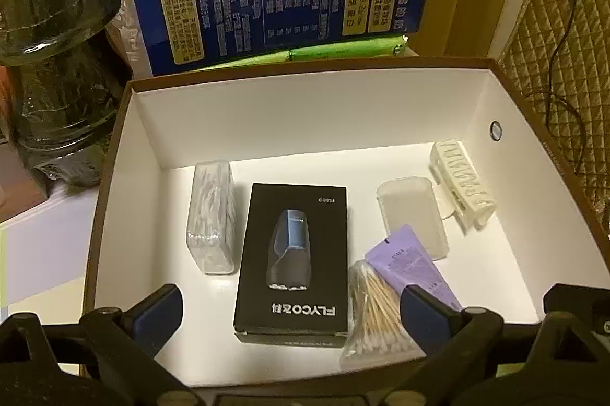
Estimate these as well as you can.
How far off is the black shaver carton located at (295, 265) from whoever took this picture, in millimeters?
The black shaver carton located at (295, 265) sits about 279 millimeters away.
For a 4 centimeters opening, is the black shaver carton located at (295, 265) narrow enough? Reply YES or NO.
NO
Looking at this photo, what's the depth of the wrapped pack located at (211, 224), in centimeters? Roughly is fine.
Depth: 29 centimeters.
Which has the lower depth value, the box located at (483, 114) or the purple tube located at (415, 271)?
The closer one is the purple tube.
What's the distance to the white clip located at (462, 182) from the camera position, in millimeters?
It's 330 millimeters away.
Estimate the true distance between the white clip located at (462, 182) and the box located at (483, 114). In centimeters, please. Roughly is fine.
approx 9 centimeters
